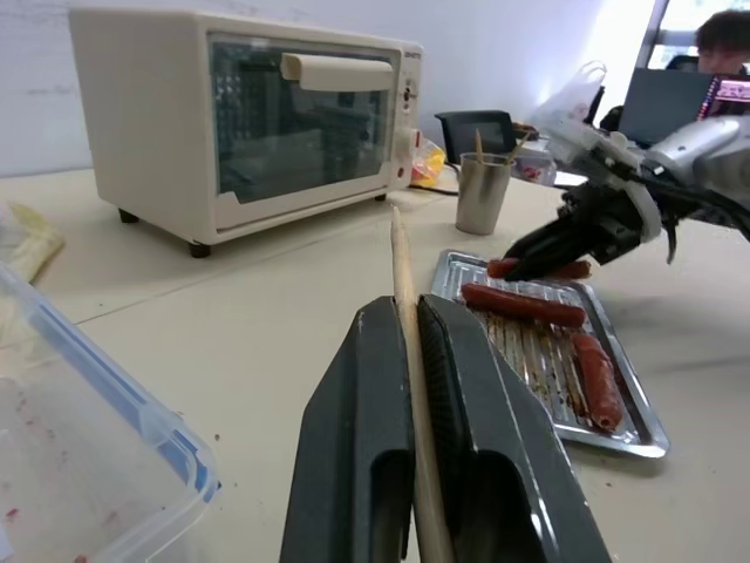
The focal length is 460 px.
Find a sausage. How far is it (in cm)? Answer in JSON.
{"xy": [506, 304], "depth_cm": 36.0}
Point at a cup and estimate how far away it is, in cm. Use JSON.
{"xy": [483, 184], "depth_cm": 53.7}
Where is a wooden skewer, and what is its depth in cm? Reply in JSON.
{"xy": [434, 538], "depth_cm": 6.3}
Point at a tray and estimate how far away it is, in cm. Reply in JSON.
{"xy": [537, 351], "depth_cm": 32.1}
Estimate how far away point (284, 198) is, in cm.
46.4
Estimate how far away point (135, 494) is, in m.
0.188
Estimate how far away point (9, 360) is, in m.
0.259
